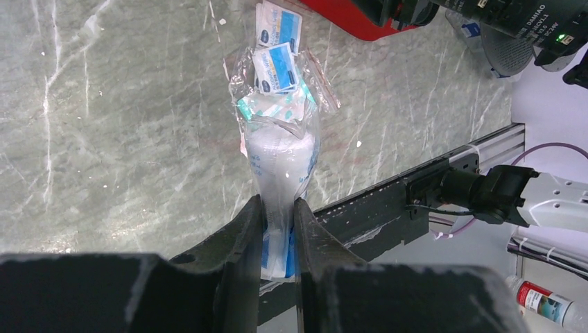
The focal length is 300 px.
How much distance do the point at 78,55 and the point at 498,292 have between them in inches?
13.29

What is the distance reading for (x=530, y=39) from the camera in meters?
0.203

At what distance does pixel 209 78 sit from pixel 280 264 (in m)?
0.244

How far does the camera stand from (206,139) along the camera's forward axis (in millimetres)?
334

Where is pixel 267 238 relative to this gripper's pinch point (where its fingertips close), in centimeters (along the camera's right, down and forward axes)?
(-0.6, 1.6, -0.8)

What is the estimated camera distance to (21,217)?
26.6cm

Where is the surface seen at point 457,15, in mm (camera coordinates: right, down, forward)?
(263, -244, 474)

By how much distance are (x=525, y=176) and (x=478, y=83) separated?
226 millimetres

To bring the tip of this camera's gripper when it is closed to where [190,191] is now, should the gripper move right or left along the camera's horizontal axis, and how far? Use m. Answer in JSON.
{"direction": "left", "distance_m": 0.109}

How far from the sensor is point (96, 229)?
29.7 centimetres

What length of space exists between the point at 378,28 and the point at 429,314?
398mm

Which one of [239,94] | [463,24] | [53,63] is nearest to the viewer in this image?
[53,63]

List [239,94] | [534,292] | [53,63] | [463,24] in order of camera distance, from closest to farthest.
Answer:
1. [53,63]
2. [239,94]
3. [463,24]
4. [534,292]

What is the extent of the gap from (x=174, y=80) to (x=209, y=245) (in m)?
0.268

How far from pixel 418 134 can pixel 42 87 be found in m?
0.496

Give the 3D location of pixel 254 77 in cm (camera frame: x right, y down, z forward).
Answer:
(-4.4, -10.3, 34.0)

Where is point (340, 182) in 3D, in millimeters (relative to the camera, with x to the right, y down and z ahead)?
(69, 20, 439)

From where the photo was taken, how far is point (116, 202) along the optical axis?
0.301 metres

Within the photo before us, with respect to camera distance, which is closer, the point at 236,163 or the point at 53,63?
the point at 53,63

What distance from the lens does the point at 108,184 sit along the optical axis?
295 mm

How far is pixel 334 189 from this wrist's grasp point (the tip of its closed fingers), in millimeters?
294

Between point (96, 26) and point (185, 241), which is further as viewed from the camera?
point (185, 241)

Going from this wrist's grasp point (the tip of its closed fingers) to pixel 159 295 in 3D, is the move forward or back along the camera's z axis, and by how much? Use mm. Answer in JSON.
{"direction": "back", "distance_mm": 113}

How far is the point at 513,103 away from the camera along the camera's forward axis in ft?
2.193

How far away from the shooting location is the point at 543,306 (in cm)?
68.7

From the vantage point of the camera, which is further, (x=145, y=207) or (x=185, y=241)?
(x=185, y=241)

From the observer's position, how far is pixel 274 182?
5.16 inches
